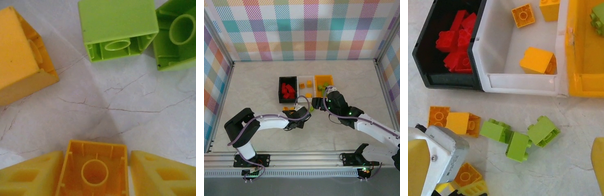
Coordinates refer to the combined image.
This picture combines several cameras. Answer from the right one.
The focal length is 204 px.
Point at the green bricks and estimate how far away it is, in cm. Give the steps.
Location: (519, 135)
Opposite edges: (514, 159), (523, 134)
Span in pixels = √((523 - 514)² + (159 - 134)²) = 27 px
Physical span ≈ 3.1 cm
Distance from the camera = focal length · physical span / span in pixels = 204 · 3.1 / 27 = 23.4 cm
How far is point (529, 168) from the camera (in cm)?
25.5
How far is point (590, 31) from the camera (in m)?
0.290
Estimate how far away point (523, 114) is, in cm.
28.9
